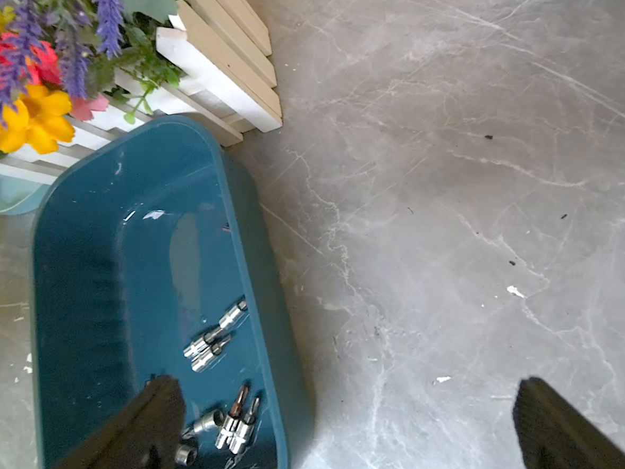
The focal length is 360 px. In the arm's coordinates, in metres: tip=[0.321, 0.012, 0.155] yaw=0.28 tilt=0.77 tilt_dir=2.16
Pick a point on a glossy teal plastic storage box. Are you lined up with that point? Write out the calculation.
Glossy teal plastic storage box: at (152, 248)
Spot straight below the gripper: (411, 335)
Error right in the picture: about -0.215 m
Error up in the picture: about 0.058 m
Picture right, in the arm's axes = (cos(yaw), sin(yaw)) = (cos(0.28), sin(0.28)) = (0.961, 0.276)
Picture up, in the arm's axes = (-sin(yaw), cos(yaw)) = (-0.276, 0.961)
Move = error right * picture right + error up * picture up = -0.215 * (0.961, 0.276) + 0.058 * (-0.276, 0.961) = (-0.223, -0.004) m
Target = tip + move = (0.321, 0.012) + (-0.223, -0.004) = (0.098, 0.008) m
Length of the move = sqrt((-0.223)^2 + (-0.004)^2) = 0.223 m
Lined up (within 0.02 m)? 0.223 >= 0.02, so no
